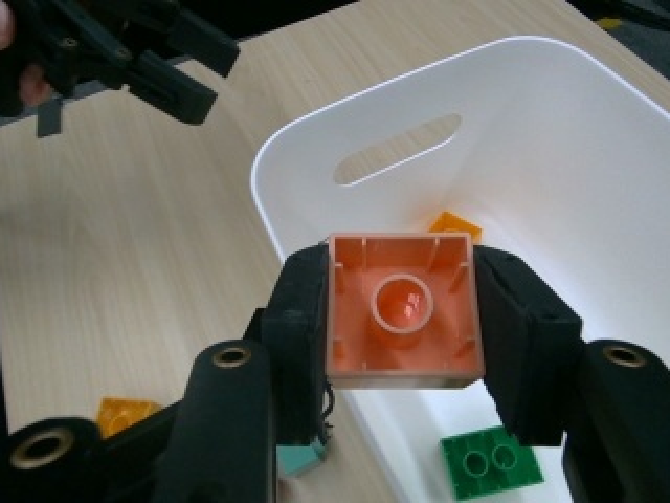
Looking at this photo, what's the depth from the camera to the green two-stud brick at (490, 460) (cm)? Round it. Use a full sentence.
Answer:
The green two-stud brick at (490, 460) is at a depth of 24 centimeters.
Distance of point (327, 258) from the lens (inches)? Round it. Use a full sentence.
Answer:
From where the picture was taken, point (327, 258) is about 4 inches away.
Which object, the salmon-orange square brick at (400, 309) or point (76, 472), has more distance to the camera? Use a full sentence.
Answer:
In terms of distance to the camera, between the salmon-orange square brick at (400, 309) and point (76, 472) the larger belongs to the salmon-orange square brick at (400, 309).
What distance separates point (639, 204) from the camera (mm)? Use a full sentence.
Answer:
In camera coordinates, point (639, 204) has a depth of 226 millimeters.
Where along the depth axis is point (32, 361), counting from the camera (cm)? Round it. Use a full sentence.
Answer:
The distance from the camera to point (32, 361) is 32 centimeters.
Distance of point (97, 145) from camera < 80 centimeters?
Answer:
yes
